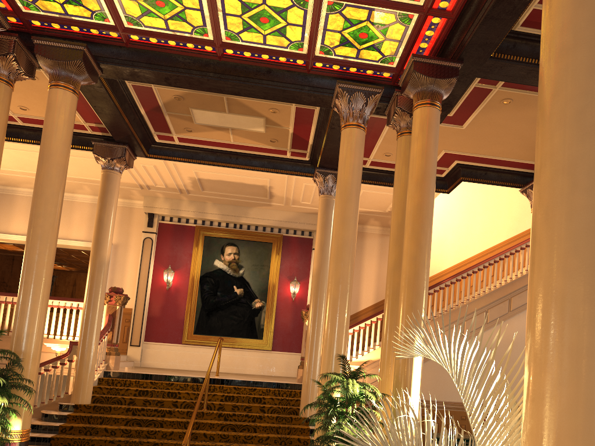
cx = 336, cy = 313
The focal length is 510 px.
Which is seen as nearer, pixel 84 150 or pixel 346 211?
pixel 346 211

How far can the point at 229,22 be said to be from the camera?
6.36 metres

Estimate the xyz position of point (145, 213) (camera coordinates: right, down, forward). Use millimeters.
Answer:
(-5501, -2837, 14389)

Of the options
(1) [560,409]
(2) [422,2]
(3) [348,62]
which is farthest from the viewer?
(3) [348,62]

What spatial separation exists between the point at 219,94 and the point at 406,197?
362 centimetres

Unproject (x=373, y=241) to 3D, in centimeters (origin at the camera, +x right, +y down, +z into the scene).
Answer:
(110, -222, 1566)

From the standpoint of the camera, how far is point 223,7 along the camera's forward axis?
20.0 feet

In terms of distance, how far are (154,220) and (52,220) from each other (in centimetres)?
826

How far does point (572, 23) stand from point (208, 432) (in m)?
8.59

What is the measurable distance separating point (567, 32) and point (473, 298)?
1081 cm

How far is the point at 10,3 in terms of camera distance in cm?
623

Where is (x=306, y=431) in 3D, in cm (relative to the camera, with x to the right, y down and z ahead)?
(-54, 221, 945)

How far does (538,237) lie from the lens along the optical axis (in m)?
1.42

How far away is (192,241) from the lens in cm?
1468

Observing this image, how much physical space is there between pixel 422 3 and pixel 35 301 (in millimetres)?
5853

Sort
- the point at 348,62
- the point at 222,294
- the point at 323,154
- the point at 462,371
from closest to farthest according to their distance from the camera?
the point at 462,371 < the point at 348,62 < the point at 323,154 < the point at 222,294

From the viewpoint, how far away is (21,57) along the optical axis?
663 centimetres

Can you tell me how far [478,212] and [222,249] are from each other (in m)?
8.11

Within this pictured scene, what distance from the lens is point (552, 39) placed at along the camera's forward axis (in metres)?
1.46

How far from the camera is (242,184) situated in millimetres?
12705

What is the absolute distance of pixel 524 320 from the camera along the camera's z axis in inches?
476

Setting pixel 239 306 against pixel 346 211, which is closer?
pixel 346 211
